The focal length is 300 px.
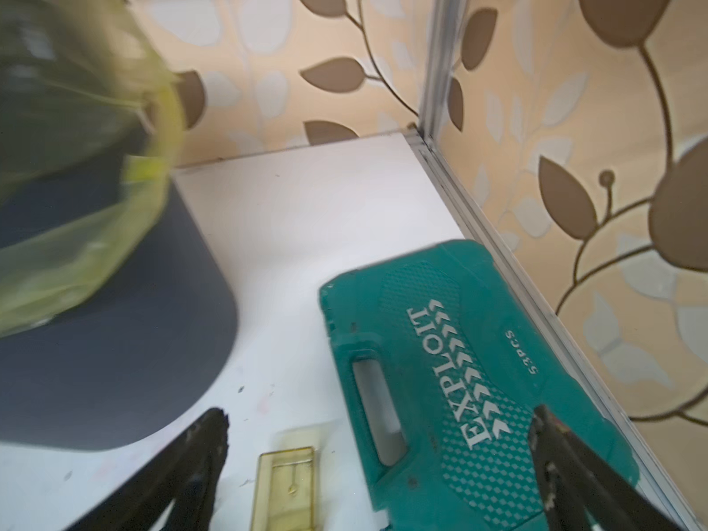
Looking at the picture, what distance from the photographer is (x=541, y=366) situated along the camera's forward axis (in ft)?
0.820

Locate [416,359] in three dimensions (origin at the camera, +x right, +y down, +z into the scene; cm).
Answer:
(5.6, 7.7, 26.0)

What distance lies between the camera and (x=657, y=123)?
0.224m

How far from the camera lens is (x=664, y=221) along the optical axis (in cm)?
23.3

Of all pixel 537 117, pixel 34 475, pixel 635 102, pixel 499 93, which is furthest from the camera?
pixel 499 93

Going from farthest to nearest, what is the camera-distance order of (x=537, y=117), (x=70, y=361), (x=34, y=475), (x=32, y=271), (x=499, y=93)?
1. (x=499, y=93)
2. (x=537, y=117)
3. (x=34, y=475)
4. (x=70, y=361)
5. (x=32, y=271)

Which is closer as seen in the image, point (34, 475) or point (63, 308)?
point (63, 308)

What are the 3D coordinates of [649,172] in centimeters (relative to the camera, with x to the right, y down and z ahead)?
(25.8, -7.6, 23.7)

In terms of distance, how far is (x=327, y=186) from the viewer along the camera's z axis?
1.616ft

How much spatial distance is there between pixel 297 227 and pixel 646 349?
423 mm

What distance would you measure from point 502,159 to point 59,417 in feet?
1.725

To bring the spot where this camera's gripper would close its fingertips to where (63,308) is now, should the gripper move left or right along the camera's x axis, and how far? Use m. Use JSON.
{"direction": "left", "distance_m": 0.144}

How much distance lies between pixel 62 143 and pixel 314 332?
246 mm

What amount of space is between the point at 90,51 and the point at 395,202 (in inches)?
14.17

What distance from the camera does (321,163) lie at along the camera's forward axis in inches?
20.81

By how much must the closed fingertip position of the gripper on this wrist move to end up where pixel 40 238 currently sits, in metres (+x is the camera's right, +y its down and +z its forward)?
(-0.149, -0.061, 0.050)

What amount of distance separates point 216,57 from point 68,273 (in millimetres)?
431

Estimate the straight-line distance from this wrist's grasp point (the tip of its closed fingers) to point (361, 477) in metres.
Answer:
0.204

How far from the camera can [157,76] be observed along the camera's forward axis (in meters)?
0.188

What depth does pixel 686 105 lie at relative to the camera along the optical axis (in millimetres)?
203

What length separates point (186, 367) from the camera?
265mm

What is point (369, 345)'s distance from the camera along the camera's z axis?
27.5 cm

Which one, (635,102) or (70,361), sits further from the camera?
(635,102)

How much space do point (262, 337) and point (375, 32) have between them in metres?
0.472

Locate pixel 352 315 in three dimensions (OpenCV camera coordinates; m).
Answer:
(0.000, 0.045, 0.290)

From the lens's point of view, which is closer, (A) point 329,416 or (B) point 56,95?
(B) point 56,95

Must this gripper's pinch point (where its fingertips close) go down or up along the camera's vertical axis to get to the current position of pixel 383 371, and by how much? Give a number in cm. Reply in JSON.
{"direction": "down", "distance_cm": 3.7}
